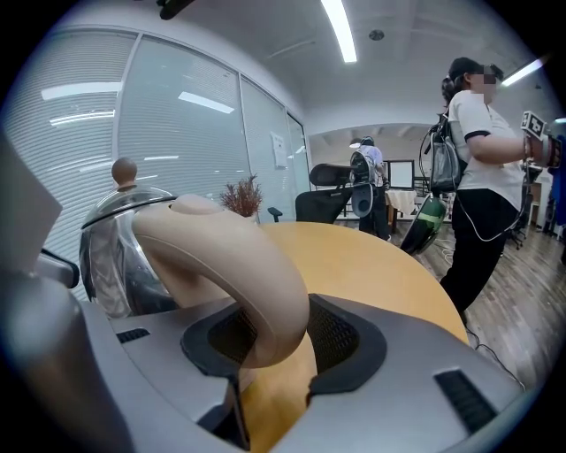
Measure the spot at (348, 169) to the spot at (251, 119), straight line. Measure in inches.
46.9 inches
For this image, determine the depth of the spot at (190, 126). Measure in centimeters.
69.2 centimeters
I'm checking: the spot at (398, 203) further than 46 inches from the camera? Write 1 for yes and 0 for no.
1
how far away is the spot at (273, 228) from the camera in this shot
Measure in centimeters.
66.0 centimeters
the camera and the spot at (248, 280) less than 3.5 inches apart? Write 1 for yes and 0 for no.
1
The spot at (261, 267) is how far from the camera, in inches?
2.7 inches
